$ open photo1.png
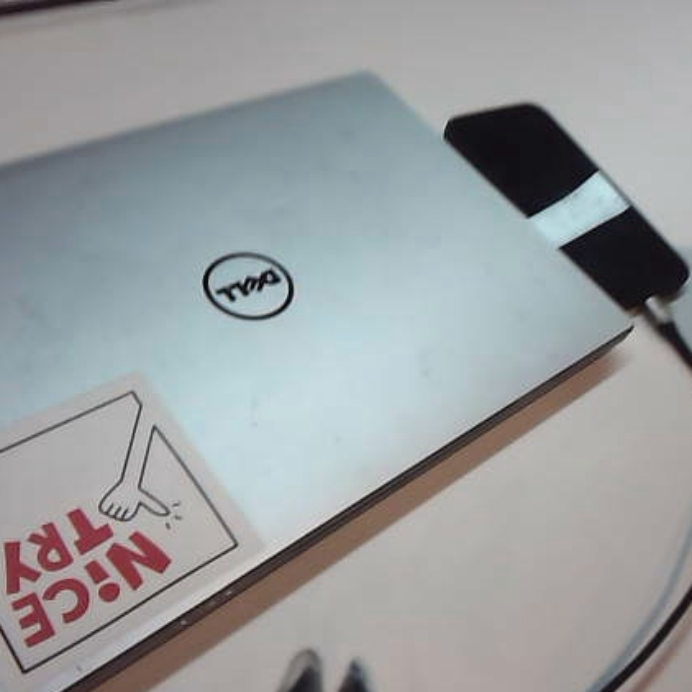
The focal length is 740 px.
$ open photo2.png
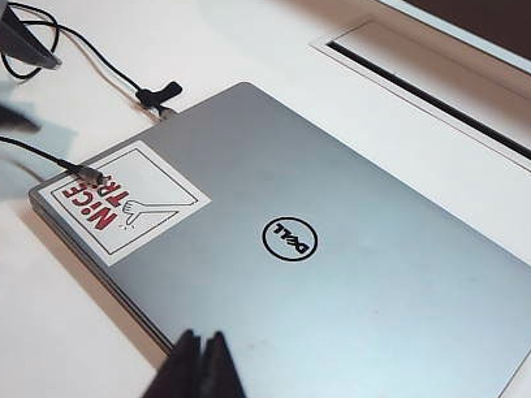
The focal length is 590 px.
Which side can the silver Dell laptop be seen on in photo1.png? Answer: left
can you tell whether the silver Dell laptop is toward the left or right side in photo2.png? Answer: right
